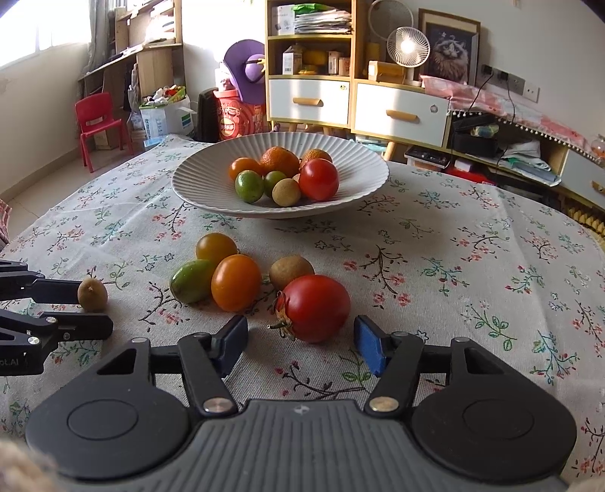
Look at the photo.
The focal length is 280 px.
Estimate how far from the lens the spot at pixel (407,234) is. Report lengths in inches. Return JSON. -> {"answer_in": 9.3}
Estimate how far from the lens the spot at pixel (162,179) is. Report lengths in inches. Return JSON. -> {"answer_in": 13.0}
Estimate how far from the lens the red tomato at pixel (314,307) is. Report lengths in inches. Return JSON. -> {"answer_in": 5.4}
Estimate how far from the lens the spot at pixel (255,140) is. Report lengths in inches. Return JSON. -> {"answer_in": 13.0}
Estimate how far from the lens the brown fruit at pixel (92,293) is. Report lengths in inches. Return JSON. -> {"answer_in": 6.2}
Estimate how far from the lens the spot at pixel (184,49) is. Report lengths in inches. Return JSON. -> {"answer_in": 52.2}
Where along the depth axis is the spot at pixel (211,86), counting from the camera in inches? Return JSON. -> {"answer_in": 56.9}
Work out which of the spot at pixel (317,268) and the spot at pixel (293,95) is closer to the camera. Return JSON. -> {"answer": "spot at pixel (317,268)"}
